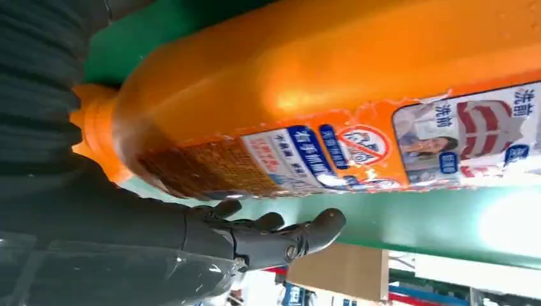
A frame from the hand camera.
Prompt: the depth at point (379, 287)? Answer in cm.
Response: 57.6

